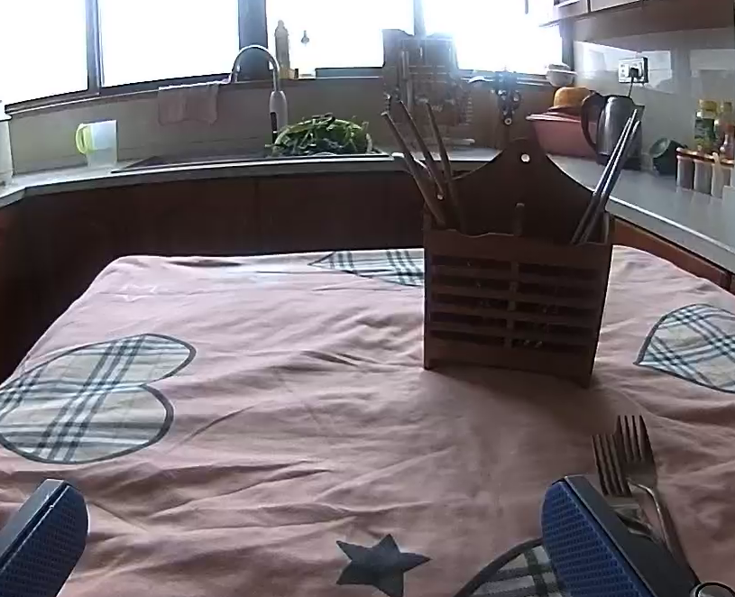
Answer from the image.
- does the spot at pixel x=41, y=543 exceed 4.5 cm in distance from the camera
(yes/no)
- yes
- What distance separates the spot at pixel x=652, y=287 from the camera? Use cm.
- 63.2 cm
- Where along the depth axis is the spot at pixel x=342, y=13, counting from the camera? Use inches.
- 78.9 in
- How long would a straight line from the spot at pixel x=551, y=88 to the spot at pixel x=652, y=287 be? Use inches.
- 61.0 in
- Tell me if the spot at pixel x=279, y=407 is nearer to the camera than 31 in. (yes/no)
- yes
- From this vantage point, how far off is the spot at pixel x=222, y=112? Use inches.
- 73.6 in
